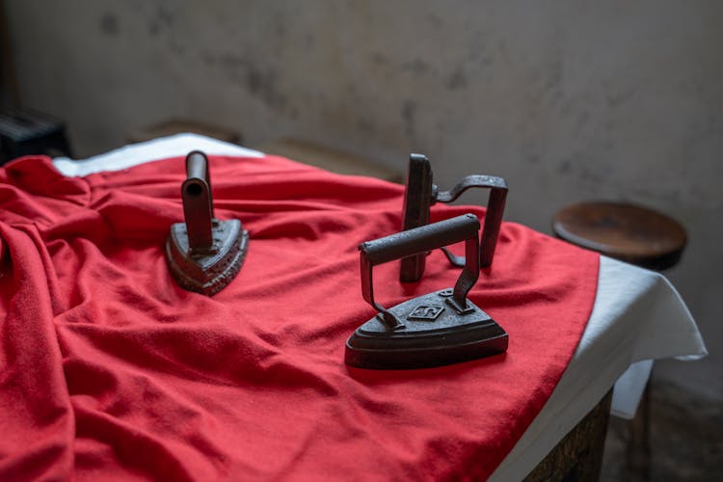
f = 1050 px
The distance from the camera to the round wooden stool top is two hundred forty-five centimetres.
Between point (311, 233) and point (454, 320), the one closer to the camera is point (454, 320).
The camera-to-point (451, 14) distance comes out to two hundred ninety-five centimetres.
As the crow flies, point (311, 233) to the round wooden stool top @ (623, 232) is eighty-three centimetres.
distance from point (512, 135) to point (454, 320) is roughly one hundred forty-one centimetres
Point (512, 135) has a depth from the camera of two hundred ninety-seven centimetres.
